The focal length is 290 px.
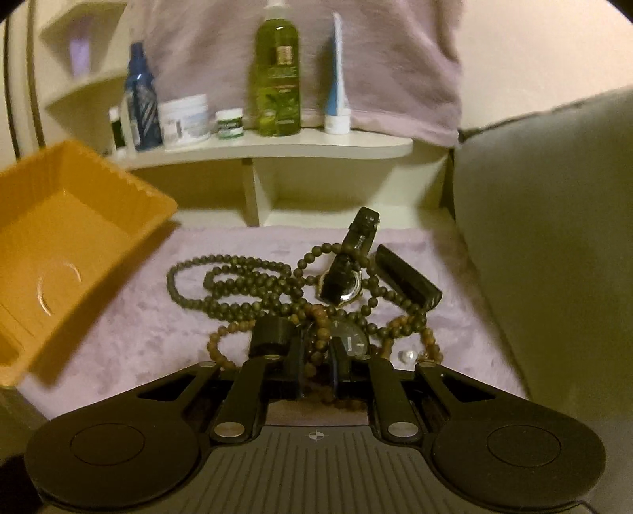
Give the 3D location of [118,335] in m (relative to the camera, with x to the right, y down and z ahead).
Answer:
(-0.163, 0.053, 0.202)

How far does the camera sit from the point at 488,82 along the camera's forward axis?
0.283 m

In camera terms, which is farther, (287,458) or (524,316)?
(524,316)

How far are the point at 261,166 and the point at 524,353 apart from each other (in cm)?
31.2

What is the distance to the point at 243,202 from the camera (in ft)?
1.299

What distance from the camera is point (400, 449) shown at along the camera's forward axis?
4.9 centimetres

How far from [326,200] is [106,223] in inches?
11.62

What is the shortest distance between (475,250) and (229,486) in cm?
27.5

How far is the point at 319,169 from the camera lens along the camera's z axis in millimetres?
373

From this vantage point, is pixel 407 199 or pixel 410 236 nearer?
pixel 410 236

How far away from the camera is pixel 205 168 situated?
0.377 metres

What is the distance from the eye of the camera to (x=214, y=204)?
0.400m

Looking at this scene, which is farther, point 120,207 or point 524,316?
point 120,207

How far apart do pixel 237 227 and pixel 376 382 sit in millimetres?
288

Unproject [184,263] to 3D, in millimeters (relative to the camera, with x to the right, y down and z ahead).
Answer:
(-131, -8, 274)

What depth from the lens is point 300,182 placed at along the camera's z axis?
0.385 meters

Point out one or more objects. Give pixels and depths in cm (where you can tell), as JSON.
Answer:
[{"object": "brown bead bracelet", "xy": [317, 344]}, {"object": "pink fuzzy cloth", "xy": [158, 328], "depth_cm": 21.0}, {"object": "black-strapped watch", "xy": [348, 273], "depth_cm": 22.4}, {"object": "long dark bead necklace", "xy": [237, 285]}, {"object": "grey cushion", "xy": [546, 237], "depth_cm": 15.2}]

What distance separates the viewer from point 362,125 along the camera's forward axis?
1.019 feet
